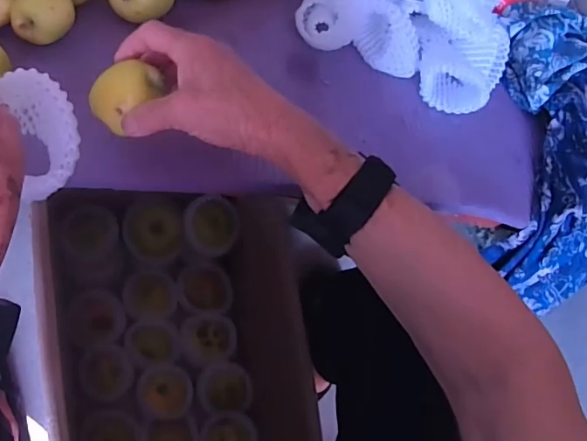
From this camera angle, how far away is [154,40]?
354 mm

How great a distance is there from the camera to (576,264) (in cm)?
58.0

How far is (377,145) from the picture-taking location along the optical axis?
50.9 centimetres

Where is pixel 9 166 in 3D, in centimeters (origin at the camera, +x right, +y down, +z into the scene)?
(-15.4, -3.2, 26.4)

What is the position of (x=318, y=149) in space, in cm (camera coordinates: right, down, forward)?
(1.7, -4.4, 33.3)

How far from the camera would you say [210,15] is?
0.516 metres

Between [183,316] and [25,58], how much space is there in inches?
17.96

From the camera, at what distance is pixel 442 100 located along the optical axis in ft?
1.830

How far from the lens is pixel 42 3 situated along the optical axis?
39.8cm

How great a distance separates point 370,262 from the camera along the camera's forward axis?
35.2 centimetres

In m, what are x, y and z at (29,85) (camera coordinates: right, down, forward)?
(-0.171, -0.094, 0.320)

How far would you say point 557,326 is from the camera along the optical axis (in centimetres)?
71.7

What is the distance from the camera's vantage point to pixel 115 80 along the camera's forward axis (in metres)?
0.364
